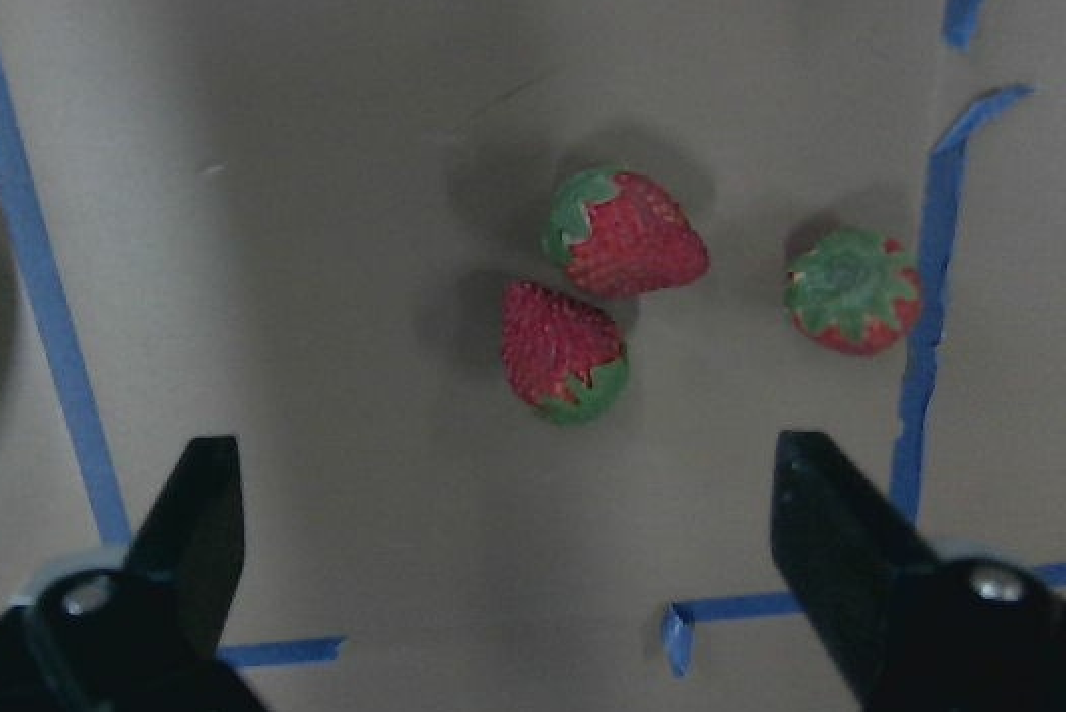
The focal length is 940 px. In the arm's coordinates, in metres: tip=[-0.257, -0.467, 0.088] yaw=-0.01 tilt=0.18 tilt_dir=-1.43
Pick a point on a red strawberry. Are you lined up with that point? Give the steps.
Red strawberry: pixel (563, 345)
Where the gripper would land: (478, 246)
Error right in the picture: about 0.020 m
Error up in the picture: about -0.018 m
Picture right, in the arm's axes = (cos(yaw), sin(yaw)) = (cos(-0.01), sin(-0.01)) = (1.000, -0.010)
Picture up, in the arm's axes = (-sin(yaw), cos(yaw)) = (0.010, 1.000)
Move = error right * picture right + error up * picture up = 0.020 * (1.000, -0.010) + (-0.018) * (0.010, 1.000) = (0.020, -0.018) m
Goal = tip + move = (-0.257, -0.467) + (0.020, -0.018) = (-0.237, -0.485) m
Distance to move = sqrt(0.020^2 + (-0.018)^2) = 0.027 m
Lined up (within 0.02 m)? 0.027 >= 0.02, so no
